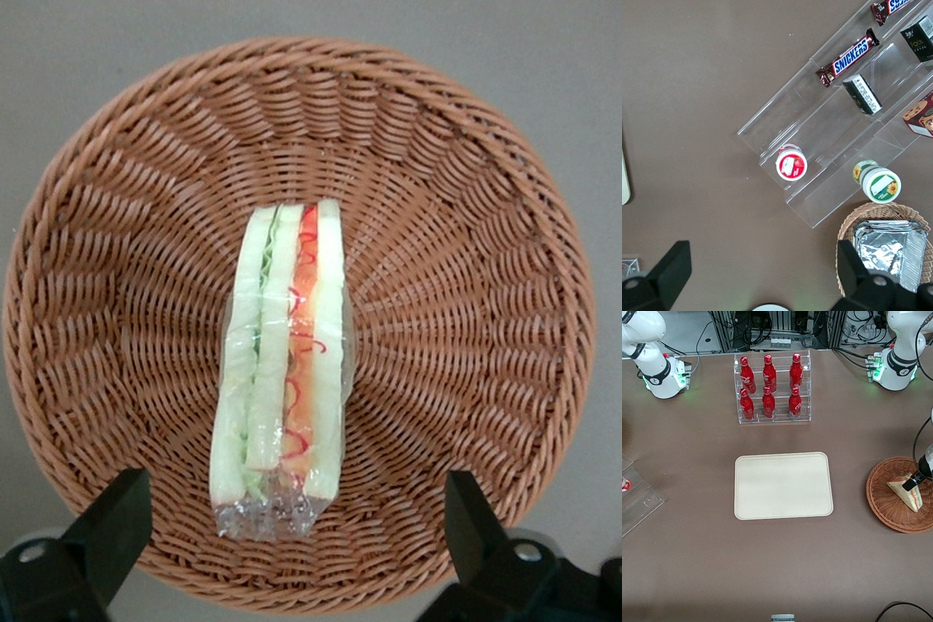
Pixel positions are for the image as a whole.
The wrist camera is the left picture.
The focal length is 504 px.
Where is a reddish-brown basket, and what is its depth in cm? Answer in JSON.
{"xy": [477, 324], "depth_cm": 29.2}
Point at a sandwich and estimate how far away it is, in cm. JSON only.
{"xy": [280, 371], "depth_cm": 20.0}
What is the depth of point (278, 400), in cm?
19.4
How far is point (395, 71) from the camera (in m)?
0.23
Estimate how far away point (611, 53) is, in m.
0.29
